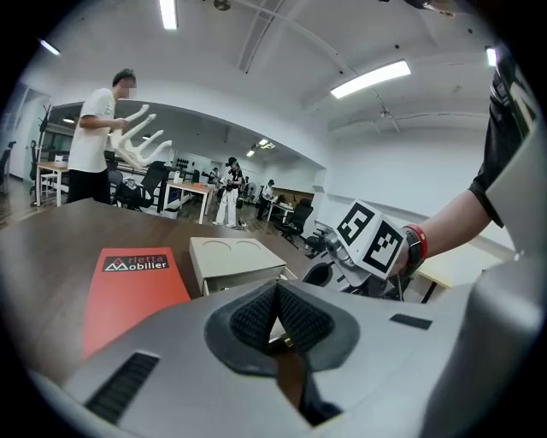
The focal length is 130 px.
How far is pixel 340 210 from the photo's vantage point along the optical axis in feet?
9.40

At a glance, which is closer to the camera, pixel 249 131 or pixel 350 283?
pixel 350 283

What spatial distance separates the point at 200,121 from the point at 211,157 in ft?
4.97

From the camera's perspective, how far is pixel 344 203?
280.8 centimetres

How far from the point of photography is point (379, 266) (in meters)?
0.13

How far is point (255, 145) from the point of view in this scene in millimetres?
4611

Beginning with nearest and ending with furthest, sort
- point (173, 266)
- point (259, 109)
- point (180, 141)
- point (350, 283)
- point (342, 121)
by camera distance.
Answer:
point (350, 283), point (173, 266), point (259, 109), point (342, 121), point (180, 141)

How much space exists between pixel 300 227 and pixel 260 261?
2.36m

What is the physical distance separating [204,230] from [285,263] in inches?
15.52

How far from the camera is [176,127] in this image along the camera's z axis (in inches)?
140.89

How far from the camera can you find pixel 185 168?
457.3cm

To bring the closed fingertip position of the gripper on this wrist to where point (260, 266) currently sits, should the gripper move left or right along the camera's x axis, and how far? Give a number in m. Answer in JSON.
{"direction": "left", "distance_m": 0.043}

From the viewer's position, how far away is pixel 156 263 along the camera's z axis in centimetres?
20.6

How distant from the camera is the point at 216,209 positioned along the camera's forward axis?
4046 millimetres

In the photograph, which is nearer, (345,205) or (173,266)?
(173,266)

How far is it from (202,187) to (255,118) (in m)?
1.72

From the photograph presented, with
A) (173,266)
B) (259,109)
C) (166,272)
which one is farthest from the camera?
(259,109)

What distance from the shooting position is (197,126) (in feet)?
12.83

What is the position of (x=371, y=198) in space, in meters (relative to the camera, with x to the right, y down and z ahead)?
(1.921, -0.404, 2.168)

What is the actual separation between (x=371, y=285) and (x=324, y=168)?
3.51 metres

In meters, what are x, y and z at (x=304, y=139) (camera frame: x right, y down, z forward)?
(0.715, -1.832, 2.652)

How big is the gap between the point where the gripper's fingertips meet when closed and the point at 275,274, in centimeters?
27.4

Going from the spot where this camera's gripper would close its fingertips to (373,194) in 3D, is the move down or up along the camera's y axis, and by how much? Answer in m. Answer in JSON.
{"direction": "up", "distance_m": 0.521}

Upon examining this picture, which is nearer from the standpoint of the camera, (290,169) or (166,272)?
(166,272)

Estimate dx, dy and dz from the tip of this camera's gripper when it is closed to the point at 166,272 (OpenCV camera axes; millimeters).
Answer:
(-216, 51, 87)

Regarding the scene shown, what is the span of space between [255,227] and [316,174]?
87.24 inches

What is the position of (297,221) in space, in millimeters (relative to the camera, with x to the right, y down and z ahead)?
(499, 54, 2619)
